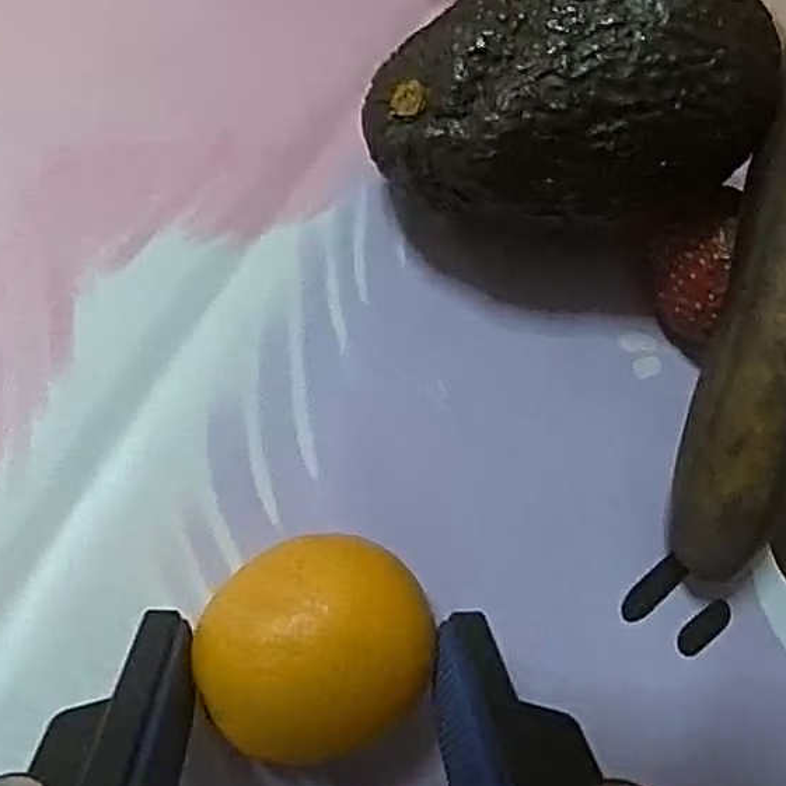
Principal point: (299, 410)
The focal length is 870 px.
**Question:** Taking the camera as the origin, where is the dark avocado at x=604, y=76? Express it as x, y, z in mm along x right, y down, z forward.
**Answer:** (47, -54, 121)

